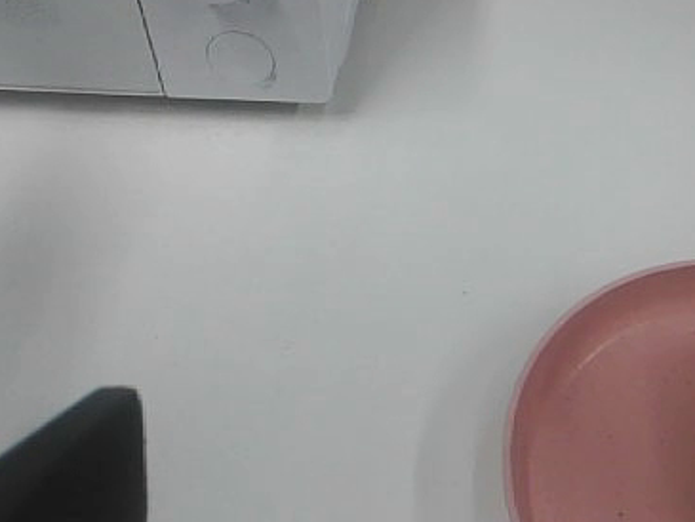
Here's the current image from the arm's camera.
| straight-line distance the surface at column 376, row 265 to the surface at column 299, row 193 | 0.065 metres. |
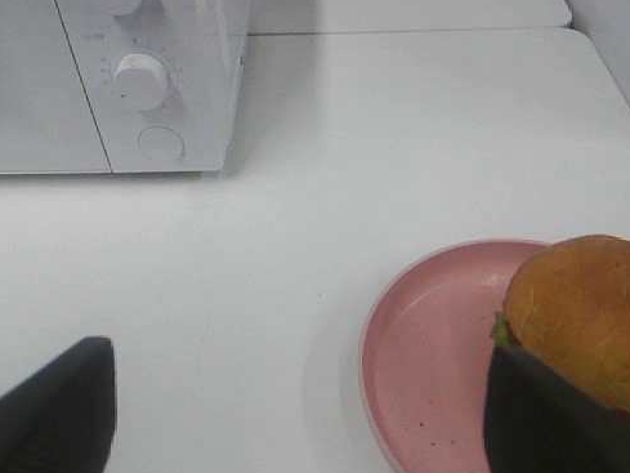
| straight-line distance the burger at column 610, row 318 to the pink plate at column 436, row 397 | 0.116 metres. |
